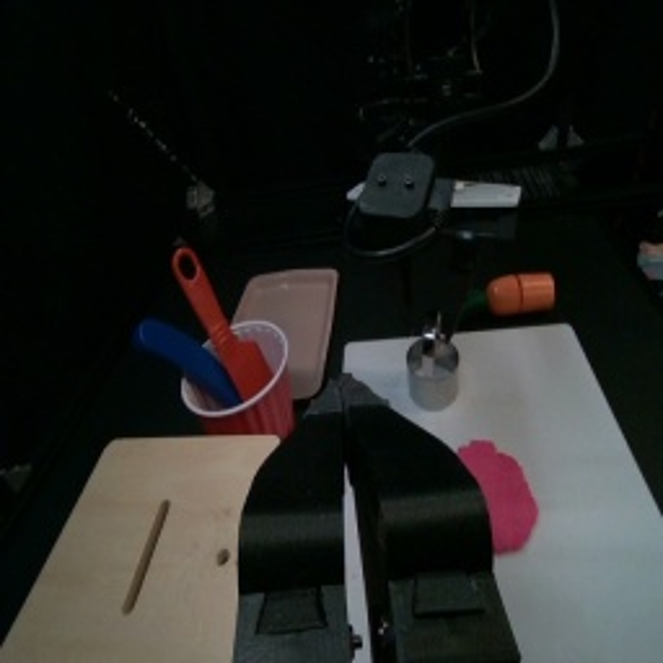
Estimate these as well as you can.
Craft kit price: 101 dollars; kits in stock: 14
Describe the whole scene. A black gripper reaches over a dark work area with a pale wooden board on the left and a white board on the right. A red cup with a white rim holds a red utensil and a blue one, and a pinkish tray lies behind it. A flat pink piece and a metal cylinder sit on the white board, with an orange object and a black device with a cable farther back.
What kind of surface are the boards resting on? They are resting on a dark, nearly black surface.
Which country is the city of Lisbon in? Lisbon is in Portugal.
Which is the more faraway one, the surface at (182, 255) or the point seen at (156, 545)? the surface at (182, 255)
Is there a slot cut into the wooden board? Yes, the wooden board has a long, narrow slot in it.
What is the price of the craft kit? 101 dollars
